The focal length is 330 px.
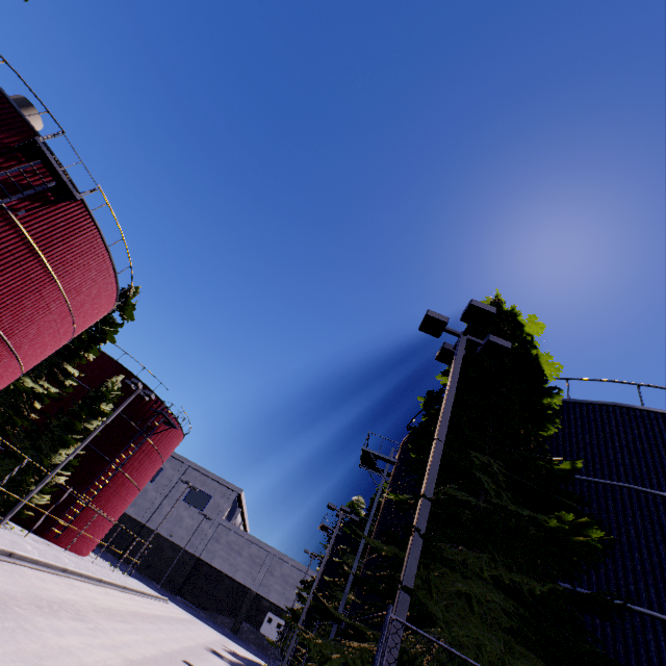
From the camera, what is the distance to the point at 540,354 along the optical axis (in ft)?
31.5

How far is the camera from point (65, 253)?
16.3 meters

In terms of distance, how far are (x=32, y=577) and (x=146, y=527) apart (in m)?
46.8

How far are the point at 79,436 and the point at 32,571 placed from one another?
10846 millimetres

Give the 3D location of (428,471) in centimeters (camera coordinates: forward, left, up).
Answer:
(669, -191, -279)

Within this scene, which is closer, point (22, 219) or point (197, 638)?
point (22, 219)

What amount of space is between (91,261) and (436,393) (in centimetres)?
1857

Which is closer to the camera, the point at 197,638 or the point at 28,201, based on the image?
the point at 28,201

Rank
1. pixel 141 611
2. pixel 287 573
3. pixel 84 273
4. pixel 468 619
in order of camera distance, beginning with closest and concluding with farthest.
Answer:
pixel 468 619 → pixel 84 273 → pixel 141 611 → pixel 287 573

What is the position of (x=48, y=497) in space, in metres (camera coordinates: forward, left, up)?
(22.33, 19.08, -11.06)

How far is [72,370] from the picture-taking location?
24641 mm

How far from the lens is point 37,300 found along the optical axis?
16.0 meters

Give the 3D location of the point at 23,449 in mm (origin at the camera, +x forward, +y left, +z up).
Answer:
(21078, 19596, -7344)

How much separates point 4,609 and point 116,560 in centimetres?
5209

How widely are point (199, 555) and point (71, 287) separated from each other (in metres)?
48.8

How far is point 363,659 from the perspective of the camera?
601 centimetres

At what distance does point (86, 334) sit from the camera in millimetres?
25531

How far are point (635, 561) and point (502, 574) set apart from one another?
17.7 feet

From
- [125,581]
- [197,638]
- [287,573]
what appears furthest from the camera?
[287,573]

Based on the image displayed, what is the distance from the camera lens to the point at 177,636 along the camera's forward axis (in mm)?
19844

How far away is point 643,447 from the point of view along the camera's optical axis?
10336mm

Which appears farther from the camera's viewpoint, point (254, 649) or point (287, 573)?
point (287, 573)

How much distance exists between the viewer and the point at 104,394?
2503cm
